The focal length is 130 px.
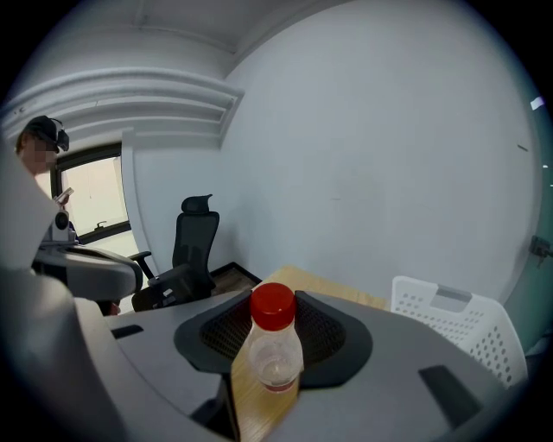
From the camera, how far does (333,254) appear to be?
742 millimetres

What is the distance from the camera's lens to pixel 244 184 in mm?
1163

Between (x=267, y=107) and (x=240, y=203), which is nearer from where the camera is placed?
(x=267, y=107)

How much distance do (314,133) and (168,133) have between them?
1.403m

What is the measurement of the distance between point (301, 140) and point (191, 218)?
1002 millimetres

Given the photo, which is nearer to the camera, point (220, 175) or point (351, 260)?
point (351, 260)

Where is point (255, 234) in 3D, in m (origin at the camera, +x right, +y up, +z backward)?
(-0.187, -0.084, -1.239)

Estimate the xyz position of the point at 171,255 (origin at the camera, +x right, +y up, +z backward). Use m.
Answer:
(-1.141, -0.326, -1.205)

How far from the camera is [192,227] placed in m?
0.956

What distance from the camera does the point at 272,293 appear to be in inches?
3.61

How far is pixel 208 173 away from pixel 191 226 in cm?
71.6

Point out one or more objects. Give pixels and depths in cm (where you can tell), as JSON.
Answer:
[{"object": "red cap", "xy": [273, 306], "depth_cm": 8.2}, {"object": "light wooden table", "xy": [258, 406]}]

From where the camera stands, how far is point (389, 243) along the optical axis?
514mm

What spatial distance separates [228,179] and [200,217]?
592 mm

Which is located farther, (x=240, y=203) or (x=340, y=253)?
(x=240, y=203)

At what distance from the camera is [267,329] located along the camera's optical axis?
0.082m

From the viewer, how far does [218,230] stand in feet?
5.081

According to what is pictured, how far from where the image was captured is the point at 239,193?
125.2cm
